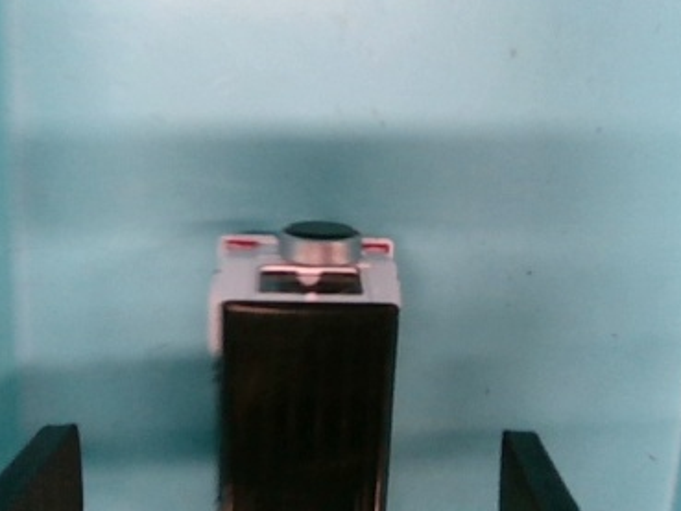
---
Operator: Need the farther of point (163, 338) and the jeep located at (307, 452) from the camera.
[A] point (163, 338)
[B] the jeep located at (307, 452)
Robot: A
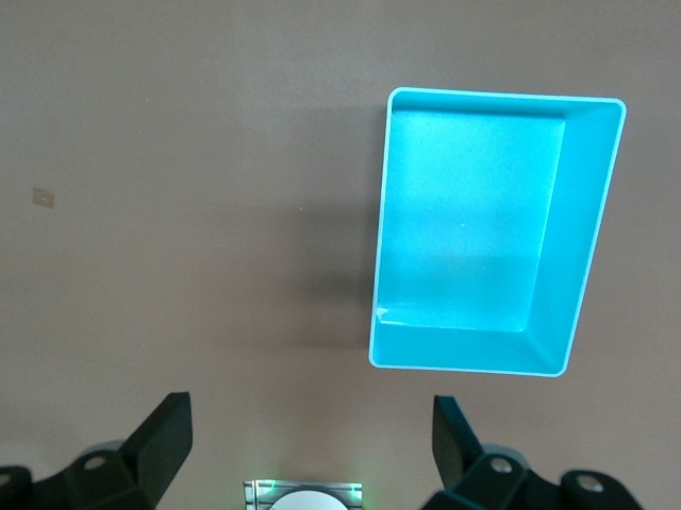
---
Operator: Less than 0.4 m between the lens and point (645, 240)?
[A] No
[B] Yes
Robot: A
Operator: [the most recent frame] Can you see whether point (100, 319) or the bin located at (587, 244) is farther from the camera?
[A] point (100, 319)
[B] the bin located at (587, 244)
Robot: A
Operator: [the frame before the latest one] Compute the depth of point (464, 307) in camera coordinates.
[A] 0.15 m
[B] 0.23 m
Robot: B
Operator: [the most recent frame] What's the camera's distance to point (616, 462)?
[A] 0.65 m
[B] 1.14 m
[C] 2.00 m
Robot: A
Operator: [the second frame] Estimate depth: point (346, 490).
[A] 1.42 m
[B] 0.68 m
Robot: B
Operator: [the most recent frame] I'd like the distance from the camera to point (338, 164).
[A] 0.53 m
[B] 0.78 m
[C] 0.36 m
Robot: A
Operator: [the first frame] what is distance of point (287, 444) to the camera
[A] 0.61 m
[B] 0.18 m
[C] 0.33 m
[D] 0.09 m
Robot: B
